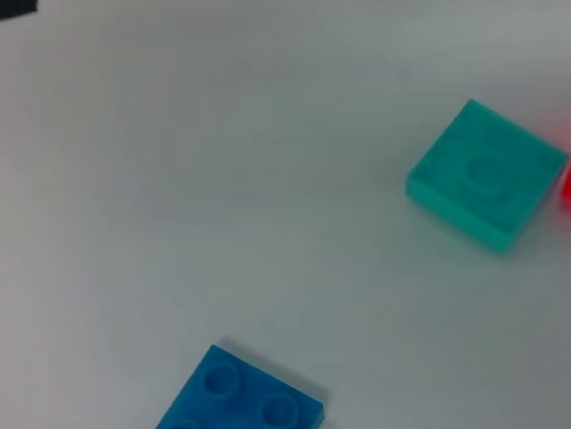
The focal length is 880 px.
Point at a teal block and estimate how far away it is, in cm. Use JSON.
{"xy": [487, 171], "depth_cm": 22.7}
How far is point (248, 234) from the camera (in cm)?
23.0
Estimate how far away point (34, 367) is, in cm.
21.2
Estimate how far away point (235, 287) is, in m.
0.222
